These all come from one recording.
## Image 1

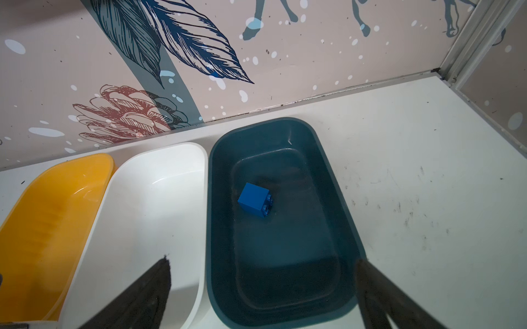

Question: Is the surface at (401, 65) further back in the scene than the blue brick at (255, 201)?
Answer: Yes.

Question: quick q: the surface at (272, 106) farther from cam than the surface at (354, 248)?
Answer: Yes.

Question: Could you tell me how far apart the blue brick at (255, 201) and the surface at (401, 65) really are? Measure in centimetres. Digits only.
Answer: 42.3

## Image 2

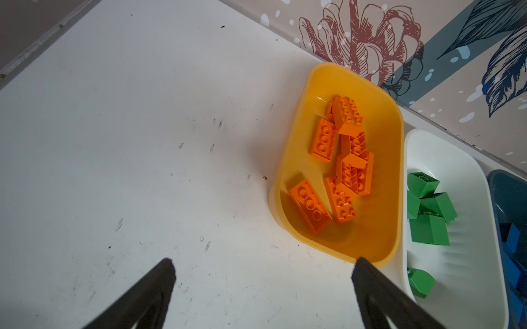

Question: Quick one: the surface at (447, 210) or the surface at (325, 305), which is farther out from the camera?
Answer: surface at (447, 210)

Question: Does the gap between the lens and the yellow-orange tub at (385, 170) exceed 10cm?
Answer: Yes.

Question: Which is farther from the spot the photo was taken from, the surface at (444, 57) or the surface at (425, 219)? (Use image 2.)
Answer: surface at (444, 57)

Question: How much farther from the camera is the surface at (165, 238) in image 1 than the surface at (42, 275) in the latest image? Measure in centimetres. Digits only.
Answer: 11.2

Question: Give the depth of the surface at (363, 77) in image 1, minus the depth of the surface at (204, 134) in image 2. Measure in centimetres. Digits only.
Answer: 15.6

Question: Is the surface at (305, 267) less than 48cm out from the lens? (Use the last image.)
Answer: Yes.

